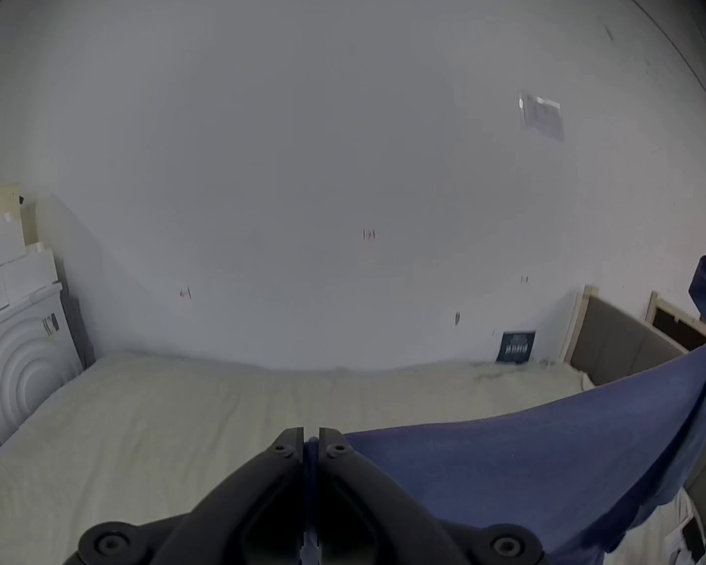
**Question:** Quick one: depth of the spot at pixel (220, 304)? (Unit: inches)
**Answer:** 35.5 inches or so.

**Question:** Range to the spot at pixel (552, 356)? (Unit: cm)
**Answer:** Estimated at 102.4 centimetres.

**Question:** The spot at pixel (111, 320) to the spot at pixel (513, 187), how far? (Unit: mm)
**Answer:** Close to 1667 millimetres.

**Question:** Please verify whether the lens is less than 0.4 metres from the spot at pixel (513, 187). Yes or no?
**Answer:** No

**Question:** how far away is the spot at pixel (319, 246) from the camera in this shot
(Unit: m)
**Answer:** Close to 0.876 metres.

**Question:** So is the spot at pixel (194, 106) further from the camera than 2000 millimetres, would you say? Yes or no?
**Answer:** No

